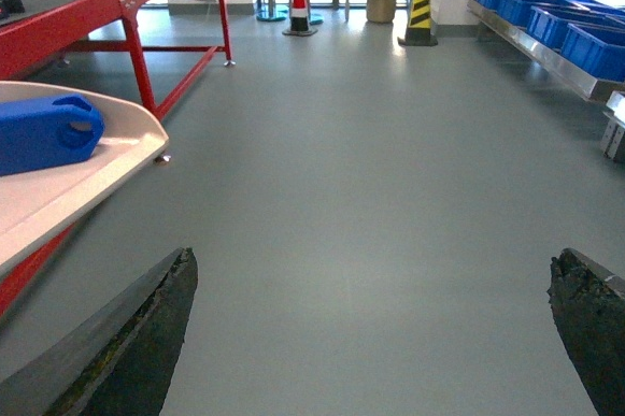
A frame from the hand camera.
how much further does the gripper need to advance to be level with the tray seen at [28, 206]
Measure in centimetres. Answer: 15 centimetres.
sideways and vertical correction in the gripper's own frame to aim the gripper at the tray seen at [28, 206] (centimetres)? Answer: Left: 21 centimetres, down: 9 centimetres.
